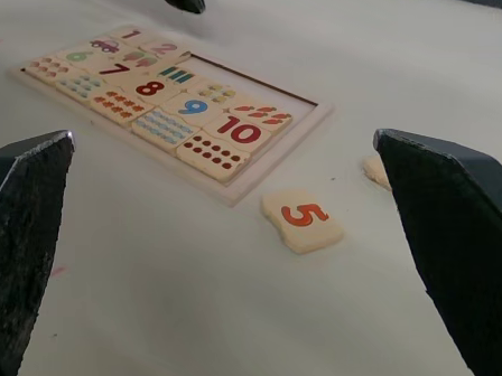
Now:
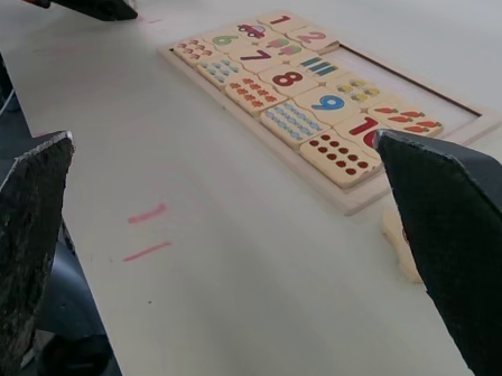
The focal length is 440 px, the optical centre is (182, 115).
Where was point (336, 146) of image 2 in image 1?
[209, 144]
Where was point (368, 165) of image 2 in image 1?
[239, 158]
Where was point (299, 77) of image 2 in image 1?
[161, 86]
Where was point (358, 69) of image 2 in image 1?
[212, 75]
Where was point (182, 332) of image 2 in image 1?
[96, 360]
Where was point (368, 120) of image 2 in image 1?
[231, 118]
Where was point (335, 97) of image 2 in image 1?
[198, 101]
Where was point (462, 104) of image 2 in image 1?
[302, 97]
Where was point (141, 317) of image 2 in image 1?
[46, 356]
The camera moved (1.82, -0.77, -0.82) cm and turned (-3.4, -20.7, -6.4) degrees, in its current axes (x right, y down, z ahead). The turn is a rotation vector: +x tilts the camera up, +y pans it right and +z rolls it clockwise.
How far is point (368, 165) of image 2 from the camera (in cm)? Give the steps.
Same point in image 1: (239, 158)
Lens distortion: small
Corrected for the turn = (239, 158) rotated by (3.4, 20.7, 6.4) degrees = (411, 152)
Parallax in x = 411 - 368 = 43 px
Pixels from centre = 411 - 182 = 229 px
Depth = (focal length * move right - pixels from centre * move ahead) / parallax = (440 * 1.82 - 229 * (-0.82)) / 43 = (800.8 - (-187.78)) / 43 = 988.58 / 43 = 23.0 cm
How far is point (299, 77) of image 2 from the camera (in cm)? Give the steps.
Same point in image 1: (161, 86)
Lens distortion: small
Corrected for the turn = (161, 86) rotated by (3.4, 20.7, 6.4) degrees = (330, 64)
Parallax in x = 330 - 299 = 31 px
Pixels from centre = 330 - 182 = 148 px
Depth = (focal length * move right - pixels from centre * move ahead) / parallax = (440 * 1.82 - 148 * (-0.82)) / 31 = (800.8 - (-121.36)) / 31 = 922.16 / 31 = 29.7 cm
